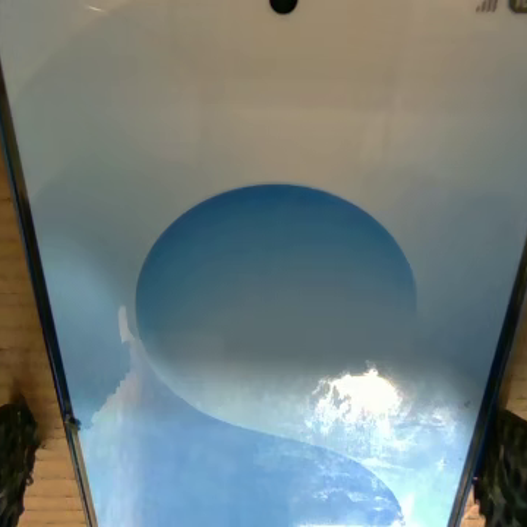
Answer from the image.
Prompt: The phone located at x=284, y=155 sideways from the fingers: how far? A rough figure will do.
Response: 5 mm to the right

Prompt: In the gripper's own coordinates, how far up or down is the phone located at x=284, y=155 from its approach axis?
[A] 56 mm up
[B] 56 mm down
Response: [A]

Prompt: Give the depth of the phone located at x=284, y=155 relative to the camera.
[A] 163 mm
[B] 67 mm
[C] 105 mm
Response: [B]

